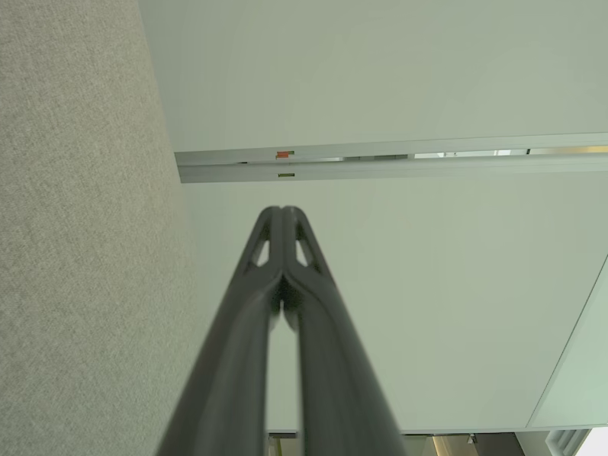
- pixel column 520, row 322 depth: 901 millimetres.
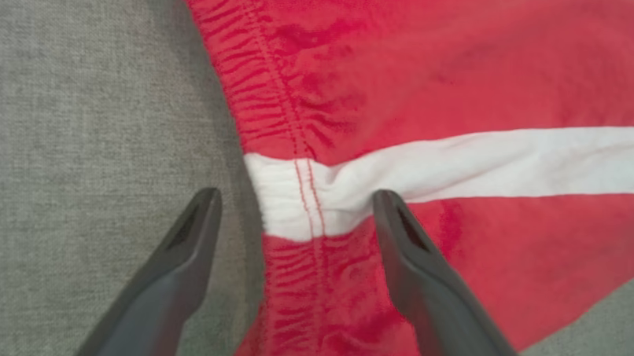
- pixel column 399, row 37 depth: 133 millimetres.
